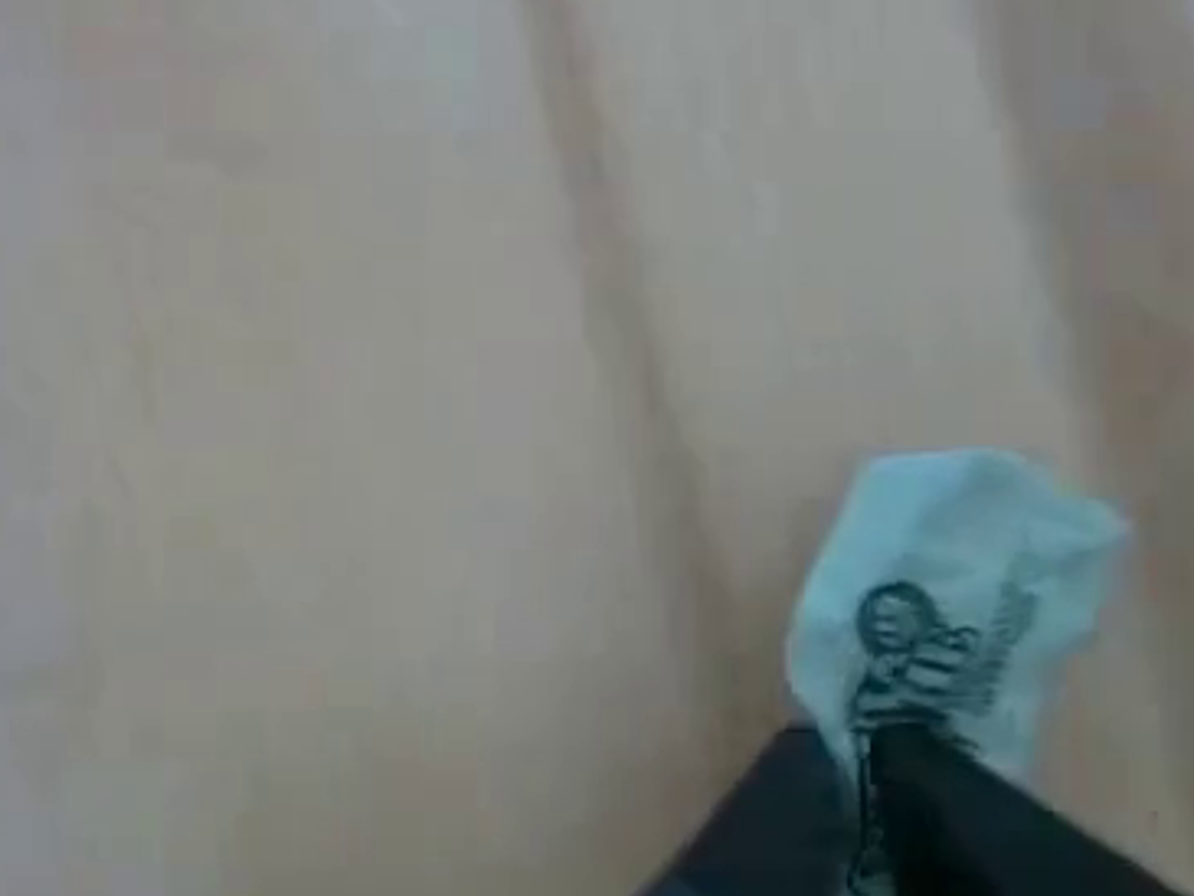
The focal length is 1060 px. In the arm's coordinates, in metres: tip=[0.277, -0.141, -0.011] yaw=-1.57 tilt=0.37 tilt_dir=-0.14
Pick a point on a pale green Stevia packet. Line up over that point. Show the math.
Pale green Stevia packet: pixel (953, 613)
Spot straight below the gripper: (843, 756)
Gap right in the picture ~ 0.010 m
Gap up in the picture ~ 0.016 m
Picture right, in the arm's axes = (cos(yaw), sin(yaw)) = (cos(-1.57), sin(-1.57)) = (0.001, -1.000)
Picture up, in the arm's axes = (-sin(yaw), cos(yaw)) = (1.000, 0.001)
Move = gap right * picture right + gap up * picture up = 0.010 * (0.001, -1.000) + 0.016 * (1.000, 0.001) = (0.016, -0.010) m
New position = tip + move = (0.277, -0.141) + (0.016, -0.010) = (0.293, -0.151) m
Length of the move = sqrt(0.016**2 + (-0.010)**2) = 0.019 m
Lined up before moving (within 0.02 m)? 0.019 < 0.02, so yes
